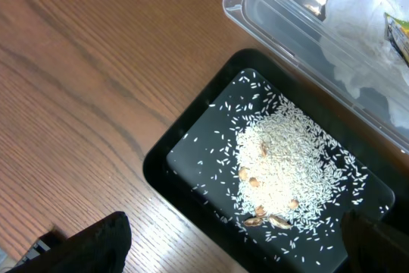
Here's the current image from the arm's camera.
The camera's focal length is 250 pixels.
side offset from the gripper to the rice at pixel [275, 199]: Right: 50 mm.
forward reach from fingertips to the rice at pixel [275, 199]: 164 mm.
